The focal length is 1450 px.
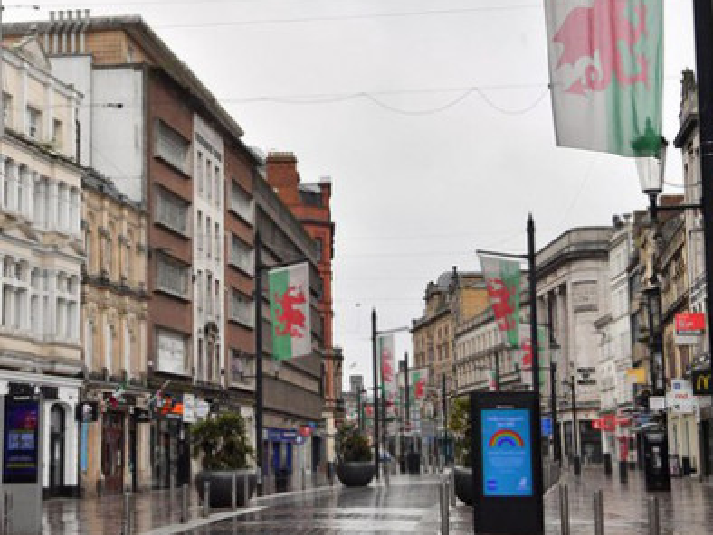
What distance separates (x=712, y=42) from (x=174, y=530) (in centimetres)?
1781

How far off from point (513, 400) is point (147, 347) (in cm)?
3864

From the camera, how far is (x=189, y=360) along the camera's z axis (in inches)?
2768

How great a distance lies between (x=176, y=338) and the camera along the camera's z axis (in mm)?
67749

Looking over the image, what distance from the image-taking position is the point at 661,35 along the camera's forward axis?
15.5 metres

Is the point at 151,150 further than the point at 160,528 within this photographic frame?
Yes

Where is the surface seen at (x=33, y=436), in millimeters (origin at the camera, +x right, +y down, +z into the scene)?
(-6283, 3288, 28215)

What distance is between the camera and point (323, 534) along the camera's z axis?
1093 inches

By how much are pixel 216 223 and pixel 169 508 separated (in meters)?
37.3

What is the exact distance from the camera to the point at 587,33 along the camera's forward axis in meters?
15.3

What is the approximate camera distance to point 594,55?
1531 centimetres

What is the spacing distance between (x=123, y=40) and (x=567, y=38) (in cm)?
5121

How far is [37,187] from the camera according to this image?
4989 cm

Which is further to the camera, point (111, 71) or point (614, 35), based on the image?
point (111, 71)

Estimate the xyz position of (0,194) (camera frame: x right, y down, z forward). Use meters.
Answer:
(-11.54, -2.38, 46.80)

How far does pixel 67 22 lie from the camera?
64.6m

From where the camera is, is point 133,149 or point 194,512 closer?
point 194,512

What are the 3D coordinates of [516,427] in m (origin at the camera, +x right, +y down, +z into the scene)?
(2.82, 2.82, 25.70)

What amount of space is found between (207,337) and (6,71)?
92.4ft

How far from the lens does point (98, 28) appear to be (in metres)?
64.3

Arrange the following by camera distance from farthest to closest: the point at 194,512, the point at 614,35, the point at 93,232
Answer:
the point at 93,232 > the point at 194,512 > the point at 614,35

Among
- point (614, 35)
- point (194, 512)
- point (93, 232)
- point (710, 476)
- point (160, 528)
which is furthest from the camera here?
point (710, 476)

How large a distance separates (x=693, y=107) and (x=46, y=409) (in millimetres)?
35256
